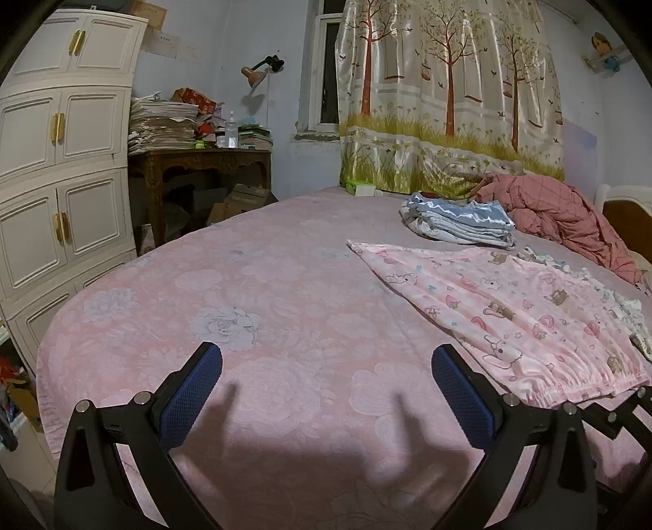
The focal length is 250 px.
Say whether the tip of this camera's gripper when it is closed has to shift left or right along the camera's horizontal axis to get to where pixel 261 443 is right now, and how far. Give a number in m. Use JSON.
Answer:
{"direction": "left", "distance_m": 0.035}

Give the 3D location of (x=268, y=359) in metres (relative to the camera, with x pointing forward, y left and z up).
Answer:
(0.174, 0.041, -0.064)

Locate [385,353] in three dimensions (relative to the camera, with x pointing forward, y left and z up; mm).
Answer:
(190, -49, -66)

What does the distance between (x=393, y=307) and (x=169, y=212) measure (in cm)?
126.0

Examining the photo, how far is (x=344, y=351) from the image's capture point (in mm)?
190

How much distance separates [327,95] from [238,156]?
0.799 m

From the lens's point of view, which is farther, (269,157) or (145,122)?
(269,157)

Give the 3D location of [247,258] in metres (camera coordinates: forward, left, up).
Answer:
(0.347, 0.110, 0.019)

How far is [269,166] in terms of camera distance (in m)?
1.472

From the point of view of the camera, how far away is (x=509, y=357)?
16.2 centimetres

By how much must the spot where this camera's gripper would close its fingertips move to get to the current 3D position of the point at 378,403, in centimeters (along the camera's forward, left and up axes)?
(1.4, -3.6, -5.1)

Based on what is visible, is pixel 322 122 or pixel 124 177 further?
pixel 322 122

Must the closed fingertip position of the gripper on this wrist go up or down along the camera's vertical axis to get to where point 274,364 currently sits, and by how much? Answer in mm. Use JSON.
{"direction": "down", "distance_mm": 32}

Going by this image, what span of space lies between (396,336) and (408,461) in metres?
0.117

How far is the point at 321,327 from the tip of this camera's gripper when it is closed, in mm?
88

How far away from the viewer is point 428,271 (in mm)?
358

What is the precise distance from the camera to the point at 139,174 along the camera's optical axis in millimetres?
707

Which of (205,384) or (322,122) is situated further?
(322,122)

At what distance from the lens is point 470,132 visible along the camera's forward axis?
3.492 ft

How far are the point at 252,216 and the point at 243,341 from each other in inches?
18.53

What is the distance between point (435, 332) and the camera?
0.718ft

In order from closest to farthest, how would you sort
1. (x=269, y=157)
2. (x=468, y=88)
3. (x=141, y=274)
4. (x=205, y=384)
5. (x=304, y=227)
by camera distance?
1. (x=205, y=384)
2. (x=141, y=274)
3. (x=304, y=227)
4. (x=468, y=88)
5. (x=269, y=157)

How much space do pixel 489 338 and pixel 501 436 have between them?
0.190m

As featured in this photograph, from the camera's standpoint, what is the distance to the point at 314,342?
0.646 ft

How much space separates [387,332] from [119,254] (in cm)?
98.3

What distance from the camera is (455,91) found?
1016 millimetres

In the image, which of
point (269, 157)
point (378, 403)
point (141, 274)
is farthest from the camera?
point (269, 157)
